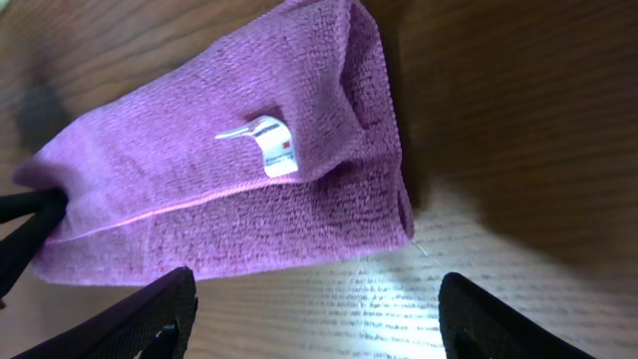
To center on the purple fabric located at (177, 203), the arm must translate left.
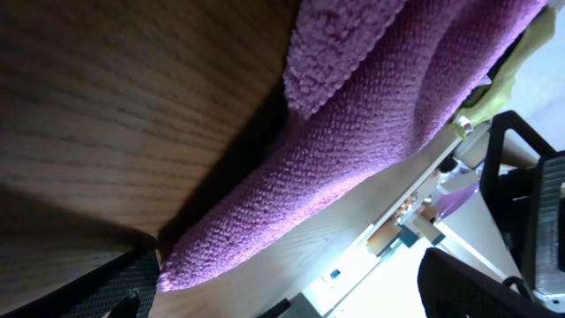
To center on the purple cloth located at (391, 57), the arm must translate right.
